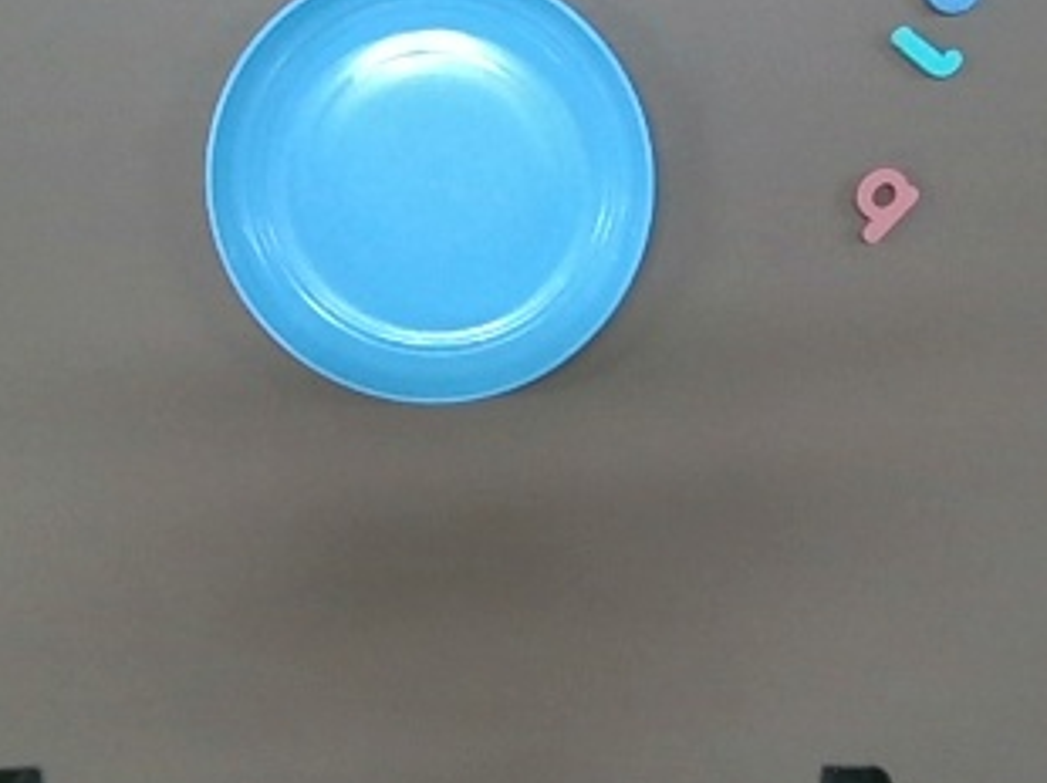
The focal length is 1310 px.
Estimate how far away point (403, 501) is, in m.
0.628
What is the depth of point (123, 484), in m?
0.628
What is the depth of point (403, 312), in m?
0.605
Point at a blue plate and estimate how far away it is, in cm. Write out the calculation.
Pixel: (430, 150)
Endpoints: (207, 178), (653, 178)
Span in the image = 653 - 207 = 446 px
Physical span: about 19.7 cm
Distance from the camera = focal length * physical span / span in the image = 1310 * 19.7 / 446 = 57.9 cm
